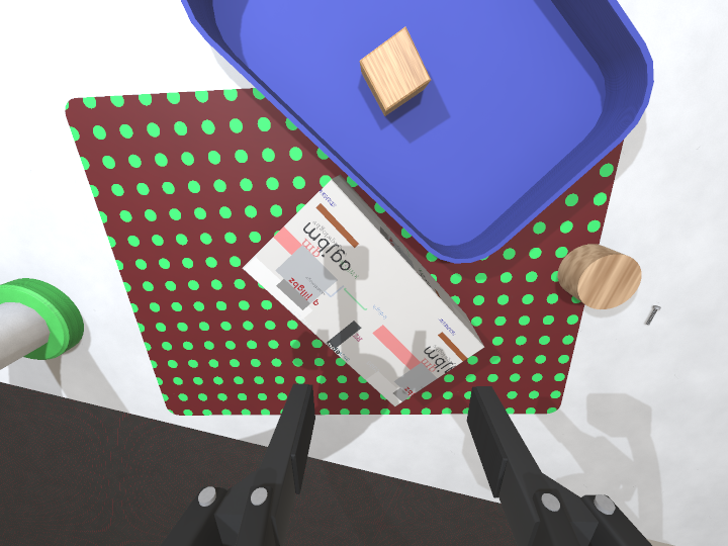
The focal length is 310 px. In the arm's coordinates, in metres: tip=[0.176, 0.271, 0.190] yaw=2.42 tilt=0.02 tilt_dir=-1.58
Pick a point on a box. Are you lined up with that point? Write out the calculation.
Box: pixel (364, 293)
Spot straight below the gripper: (384, 293)
Error right in the picture ~ -0.016 m
Error up in the picture ~ 0.000 m
Picture right, in the arm's axes = (cos(yaw), sin(yaw)) = (cos(2.42), sin(2.42)) = (-0.751, 0.661)
Picture up, in the arm's axes = (-sin(yaw), cos(yaw)) = (-0.661, -0.751)
Move = error right * picture right + error up * picture up = -0.016 * (-0.751, 0.661) + 0.000 * (-0.661, -0.751) = (0.012, -0.011) m
Goal = tip + move = (0.176, 0.271) + (0.012, -0.011) = (0.188, 0.260) m
Length of the move = sqrt(0.012**2 + (-0.011)**2) = 0.016 m
Lined up (within 0.02 m)? 0.016 < 0.02, so yes
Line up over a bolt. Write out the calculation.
Bolt: pixel (653, 313)
Spot straight below the gripper: (384, 293)
Error right in the picture ~ 0.272 m
Error up in the picture ~ -0.046 m
Picture right, in the arm's axes = (cos(yaw), sin(yaw)) = (cos(2.42), sin(2.42)) = (-0.751, 0.661)
Picture up, in the arm's axes = (-sin(yaw), cos(yaw)) = (-0.661, -0.751)
Move = error right * picture right + error up * picture up = 0.272 * (-0.751, 0.661) + (-0.046) * (-0.661, -0.751) = (-0.174, 0.214) m
Goal = tip + move = (0.176, 0.271) + (-0.174, 0.214) = (0.002, 0.485) m
Length of the move = sqrt((-0.174)**2 + 0.214**2) = 0.276 m
Lined up to begin with (within 0.02 m)? 0.276 >= 0.02, so no
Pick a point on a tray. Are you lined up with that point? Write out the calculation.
Tray: pixel (476, 112)
Spot straight below the gripper: (384, 293)
Error right in the picture ~ 0.074 m
Error up in the picture ~ 0.136 m
Picture right, in the arm's axes = (cos(yaw), sin(yaw)) = (cos(2.42), sin(2.42)) = (-0.751, 0.661)
Picture up, in the arm's axes = (-sin(yaw), cos(yaw)) = (-0.661, -0.751)
Move = error right * picture right + error up * picture up = 0.074 * (-0.751, 0.661) + 0.136 * (-0.661, -0.751) = (-0.145, -0.053) m
Goal = tip + move = (0.176, 0.271) + (-0.145, -0.053) = (0.031, 0.218) m
Length of the move = sqrt((-0.145)**2 + (-0.053)**2) = 0.154 m
Lined up (within 0.02 m)? 0.154 >= 0.02, so no
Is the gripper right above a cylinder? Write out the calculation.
Cylinder: pixel (600, 276)
Spot straight below the gripper: (384, 293)
Error right in the picture ~ 0.187 m
Error up in the picture ~ 0.006 m
Picture right, in the arm's axes = (cos(yaw), sin(yaw)) = (cos(2.42), sin(2.42)) = (-0.751, 0.661)
Picture up, in the arm's axes = (-sin(yaw), cos(yaw)) = (-0.661, -0.751)
Move = error right * picture right + error up * picture up = 0.187 * (-0.751, 0.661) + 0.006 * (-0.661, -0.751) = (-0.144, 0.119) m
Goal = tip + move = (0.176, 0.271) + (-0.144, 0.119) = (0.032, 0.390) m
Length of the move = sqrt((-0.144)**2 + 0.119**2) = 0.187 m
Lined up (within 0.02 m)? 0.187 >= 0.02, so no
